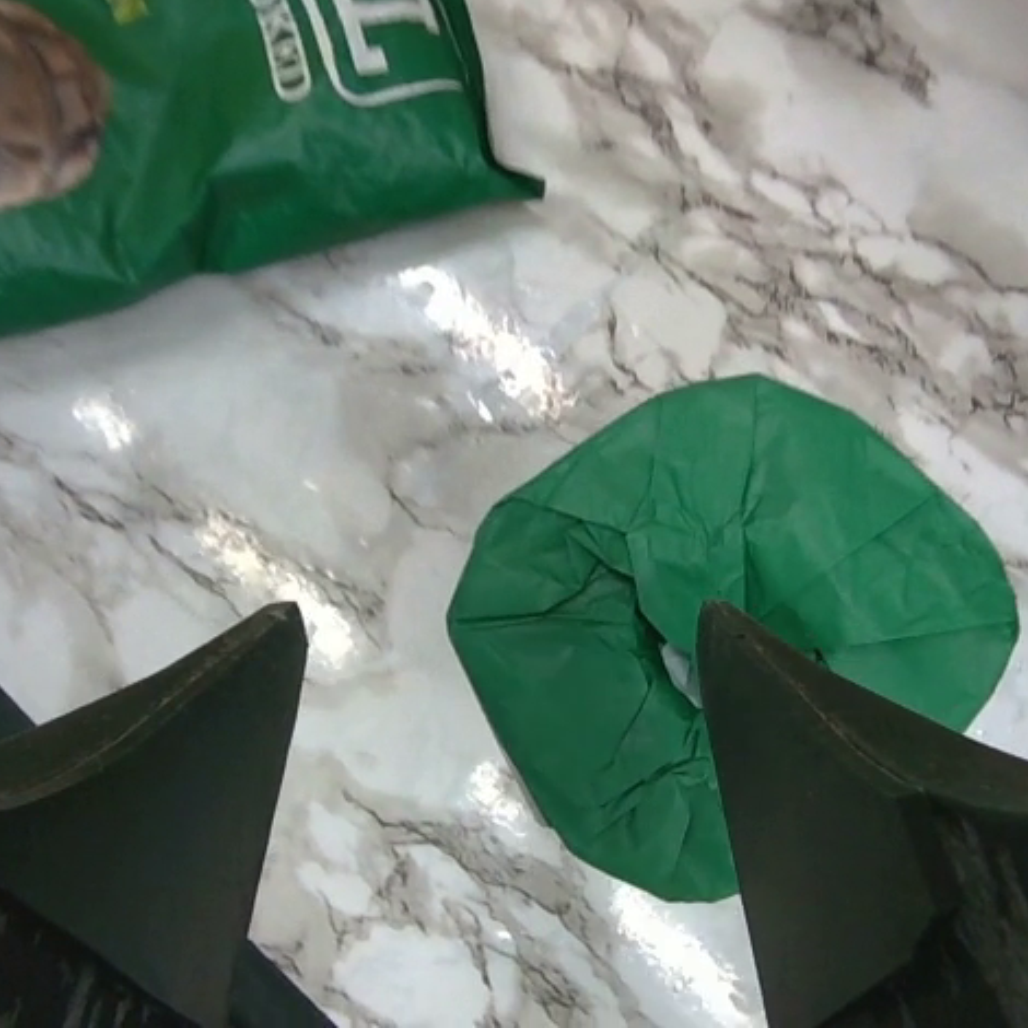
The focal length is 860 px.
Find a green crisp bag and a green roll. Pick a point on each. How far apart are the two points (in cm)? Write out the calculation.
Green crisp bag: at (55, 147), depth ≈ 25.5 cm
Green roll: at (746, 493), depth ≈ 18.5 cm
Gap in the image plane ≈ 21.6 cm
Depth gap = 25.5 − 18.5 = 7.0 cm
Total distance = √(gap in the image plane² + depth gap²) = √(21.6² + 7.0²) = 22.7 cm
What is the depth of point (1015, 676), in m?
0.29
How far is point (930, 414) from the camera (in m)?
0.29
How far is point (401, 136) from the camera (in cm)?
26.2
